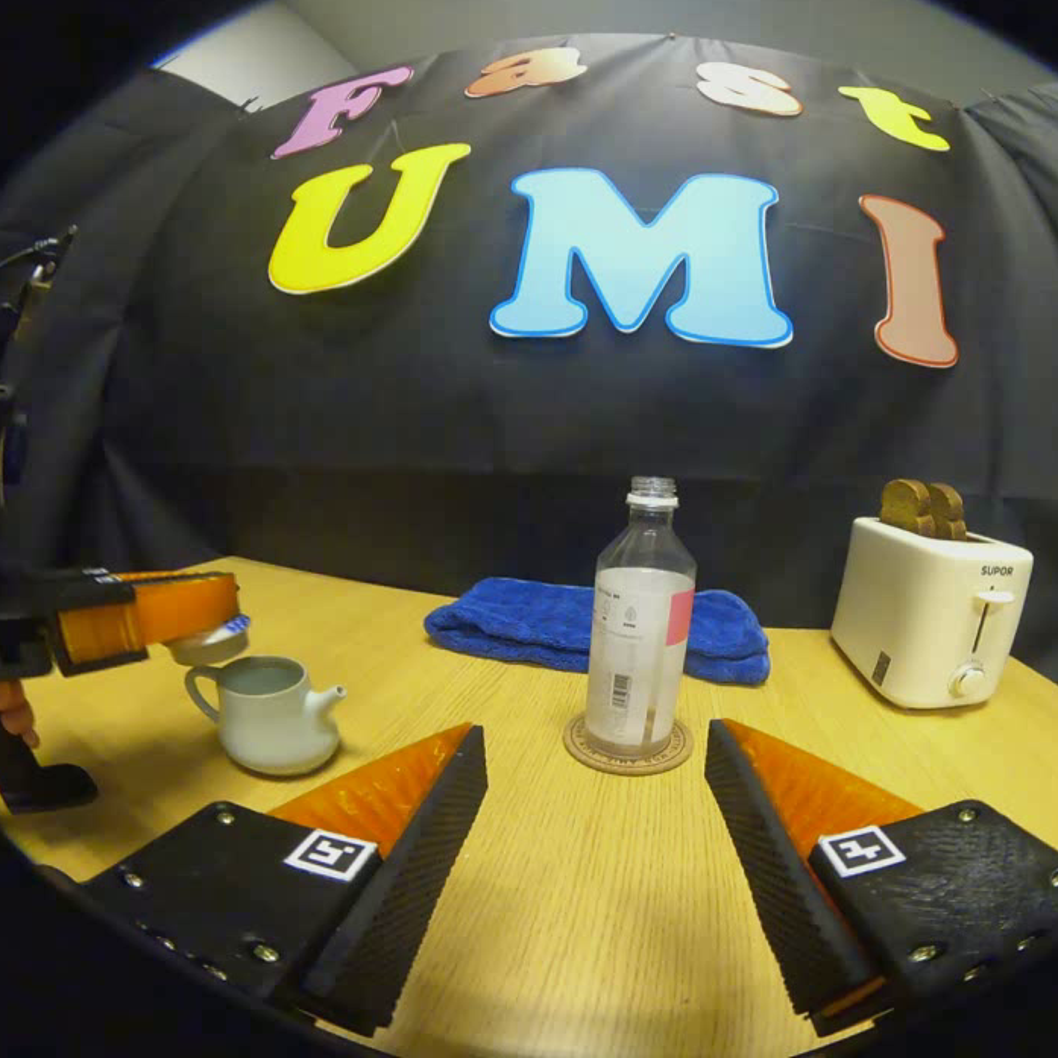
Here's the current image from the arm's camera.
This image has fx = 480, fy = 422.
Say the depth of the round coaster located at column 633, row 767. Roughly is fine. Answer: 0.26 m
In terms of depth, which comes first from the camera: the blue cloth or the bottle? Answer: The bottle
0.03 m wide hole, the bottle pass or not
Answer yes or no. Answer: No
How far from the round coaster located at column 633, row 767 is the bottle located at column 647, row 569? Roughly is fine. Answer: 0.14 m
